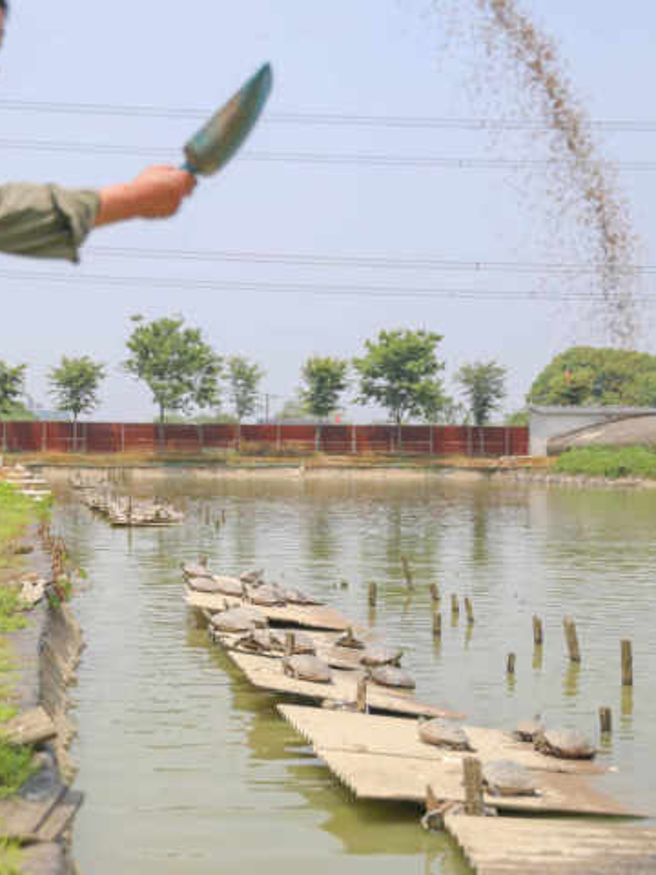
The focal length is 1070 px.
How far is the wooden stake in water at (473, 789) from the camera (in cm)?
623.4
